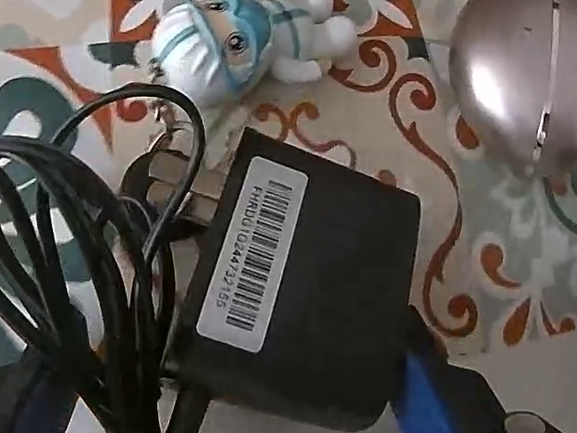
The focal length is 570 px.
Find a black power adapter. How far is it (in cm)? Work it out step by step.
Pixel: (297, 294)
Endpoints: (199, 254), (405, 315)
Size in pixels = sqrt((405 - 199)**2 + (315 - 254)**2) = 215 px
Real size ~ 4.0 cm
Depth = focal length * real size / size in pixels = 570 * 4.0 / 215 = 10.6 cm
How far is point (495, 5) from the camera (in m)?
0.140
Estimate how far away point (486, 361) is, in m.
0.133
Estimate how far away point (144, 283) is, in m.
0.101
